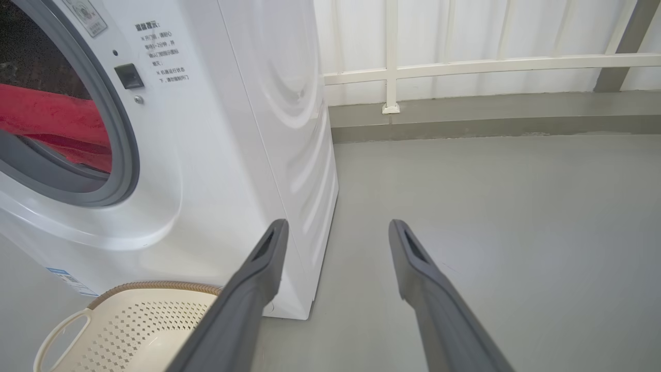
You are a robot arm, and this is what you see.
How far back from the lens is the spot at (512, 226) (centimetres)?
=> 59.1
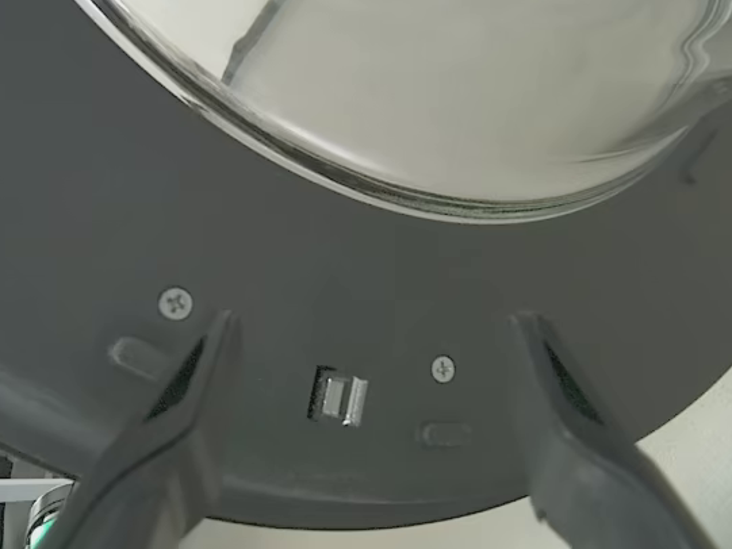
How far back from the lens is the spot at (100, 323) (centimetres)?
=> 13.3
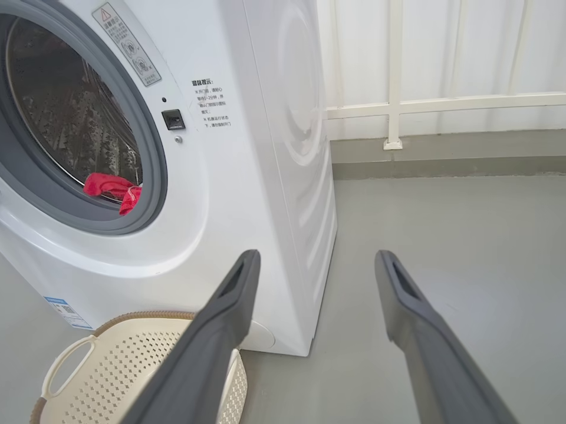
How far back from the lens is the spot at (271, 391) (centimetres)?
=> 51.0
